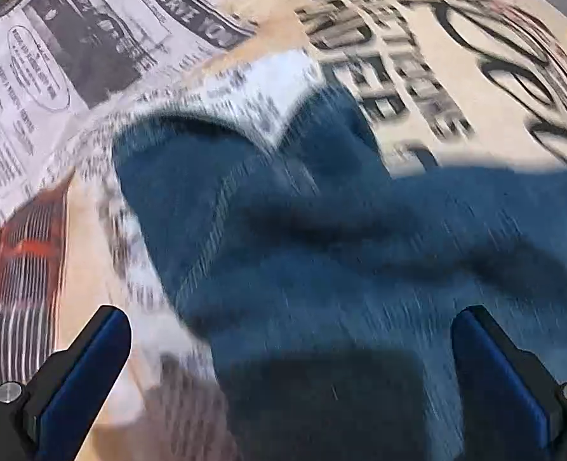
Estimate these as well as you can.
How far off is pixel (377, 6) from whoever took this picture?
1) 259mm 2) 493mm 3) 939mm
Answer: 1
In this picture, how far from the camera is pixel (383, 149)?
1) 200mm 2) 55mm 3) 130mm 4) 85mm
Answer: 1
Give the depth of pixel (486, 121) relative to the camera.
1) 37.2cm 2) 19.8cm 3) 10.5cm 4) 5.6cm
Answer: 2
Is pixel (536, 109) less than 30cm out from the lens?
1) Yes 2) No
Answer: 1
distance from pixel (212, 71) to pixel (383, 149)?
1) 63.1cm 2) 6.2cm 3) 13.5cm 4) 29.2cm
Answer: 3
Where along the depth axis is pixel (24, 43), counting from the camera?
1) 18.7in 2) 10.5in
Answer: 2
